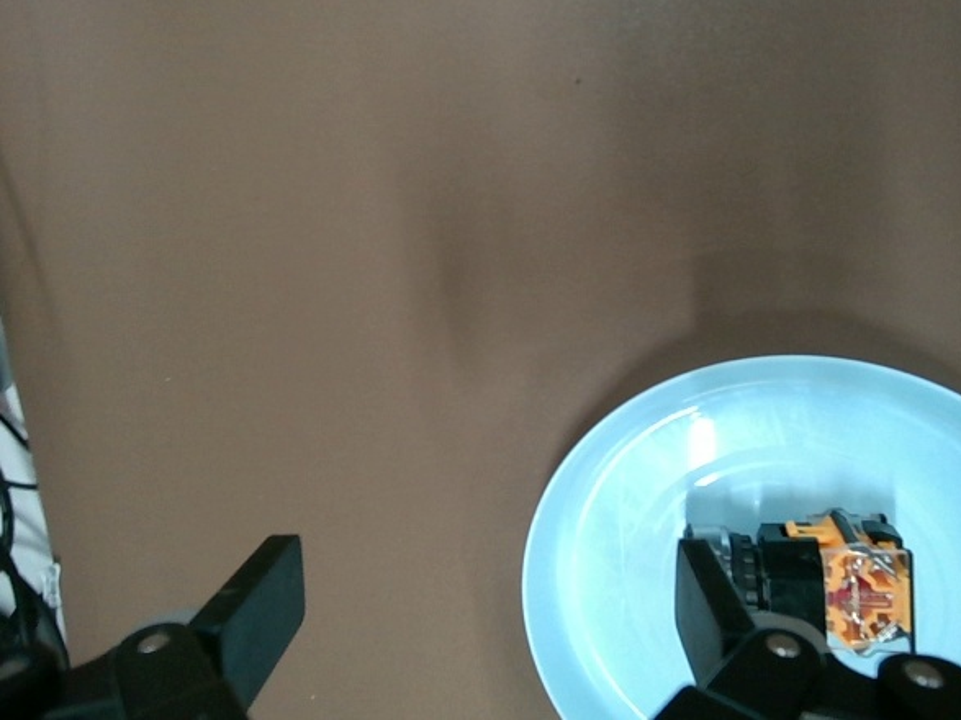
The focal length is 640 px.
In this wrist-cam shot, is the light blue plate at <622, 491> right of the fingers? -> Yes
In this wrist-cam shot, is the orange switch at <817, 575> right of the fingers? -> Yes
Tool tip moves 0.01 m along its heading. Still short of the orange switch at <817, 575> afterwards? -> Yes
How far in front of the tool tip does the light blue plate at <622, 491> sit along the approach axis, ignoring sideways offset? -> 6.8 cm
